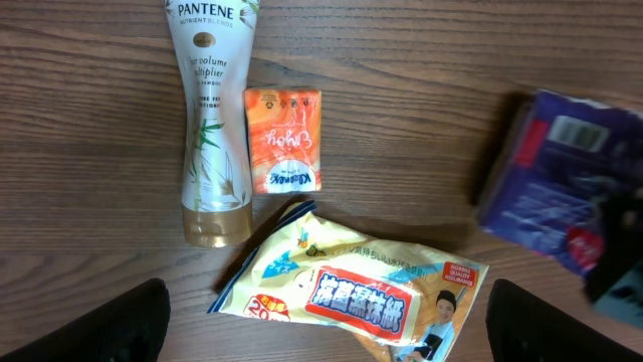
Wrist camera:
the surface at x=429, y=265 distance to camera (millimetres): 293
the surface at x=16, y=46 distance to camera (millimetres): 200
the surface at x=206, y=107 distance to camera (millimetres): 186
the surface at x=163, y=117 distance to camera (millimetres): 231
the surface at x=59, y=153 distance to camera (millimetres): 226
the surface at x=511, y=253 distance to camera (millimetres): 352
